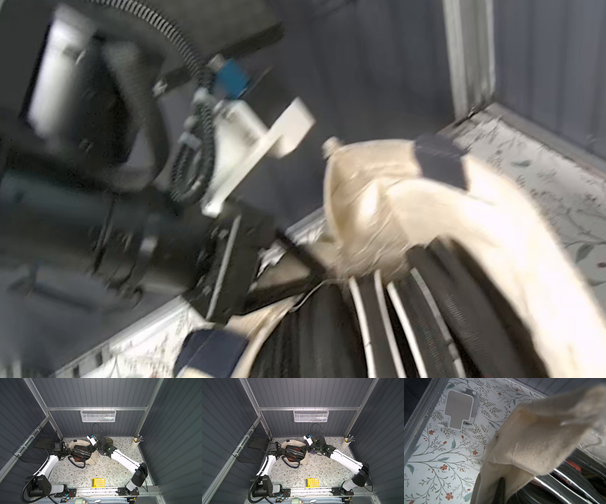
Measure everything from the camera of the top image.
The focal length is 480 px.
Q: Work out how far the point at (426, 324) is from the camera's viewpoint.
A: 29.7 centimeters
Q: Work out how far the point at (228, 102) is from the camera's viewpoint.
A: 31.4 centimeters
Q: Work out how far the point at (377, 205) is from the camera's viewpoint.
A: 34.8 centimeters
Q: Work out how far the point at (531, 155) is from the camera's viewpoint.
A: 63.3 centimeters
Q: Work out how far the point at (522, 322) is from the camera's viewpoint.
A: 28.3 centimeters
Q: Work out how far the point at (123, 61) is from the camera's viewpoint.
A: 23.5 centimeters
